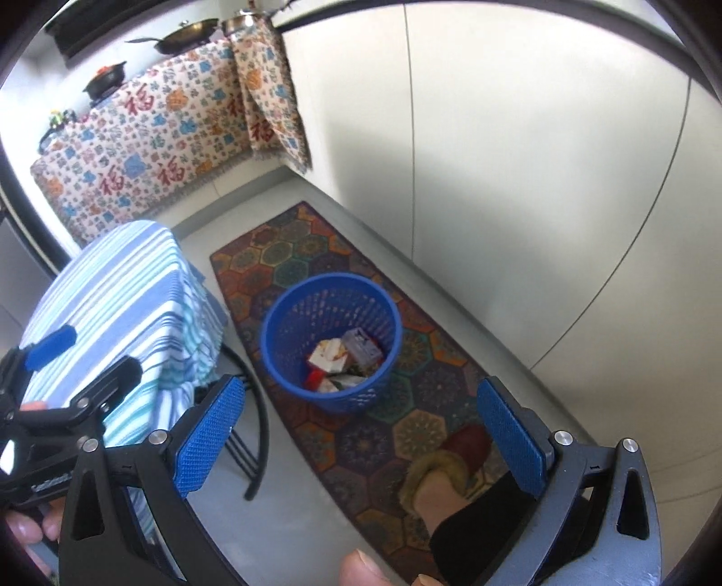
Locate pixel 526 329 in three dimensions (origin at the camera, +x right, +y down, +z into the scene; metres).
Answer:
(0.321, 0.060, 0.456)

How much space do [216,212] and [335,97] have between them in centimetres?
84.7

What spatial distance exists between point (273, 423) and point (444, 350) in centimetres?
47.9

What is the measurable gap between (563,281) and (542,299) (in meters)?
0.064

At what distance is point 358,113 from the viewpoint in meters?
0.521

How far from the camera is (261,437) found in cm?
61.2

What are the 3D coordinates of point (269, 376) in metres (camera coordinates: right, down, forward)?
(-0.236, 0.210, 0.699)

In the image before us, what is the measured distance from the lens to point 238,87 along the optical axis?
0.778 meters

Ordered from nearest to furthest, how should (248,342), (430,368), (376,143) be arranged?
(376,143), (430,368), (248,342)

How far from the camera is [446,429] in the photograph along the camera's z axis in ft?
1.870

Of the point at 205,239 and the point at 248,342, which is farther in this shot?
the point at 205,239

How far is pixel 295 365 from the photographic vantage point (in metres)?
0.591

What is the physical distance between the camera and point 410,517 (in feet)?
1.519

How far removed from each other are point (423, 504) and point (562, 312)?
39.1 centimetres

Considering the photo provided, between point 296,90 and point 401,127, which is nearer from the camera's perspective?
point 401,127

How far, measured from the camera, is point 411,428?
58.4 cm

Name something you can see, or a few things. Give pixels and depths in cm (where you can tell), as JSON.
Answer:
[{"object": "hexagon-patterned rug", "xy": [315, 252], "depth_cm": 94.0}, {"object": "trash", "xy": [342, 360], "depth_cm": 59.5}, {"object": "blue-and-white striped cloth", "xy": [121, 297], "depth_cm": 30.2}, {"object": "blue mesh wastebasket", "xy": [331, 310]}]

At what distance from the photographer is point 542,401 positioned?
0.551 metres
